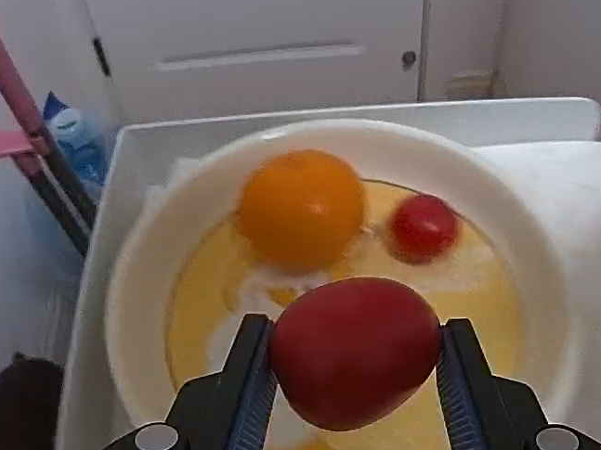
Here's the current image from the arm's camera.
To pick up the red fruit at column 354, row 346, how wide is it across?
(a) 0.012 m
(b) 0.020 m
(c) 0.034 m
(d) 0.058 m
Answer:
(c)
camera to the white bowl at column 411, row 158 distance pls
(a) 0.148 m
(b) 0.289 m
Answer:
(b)
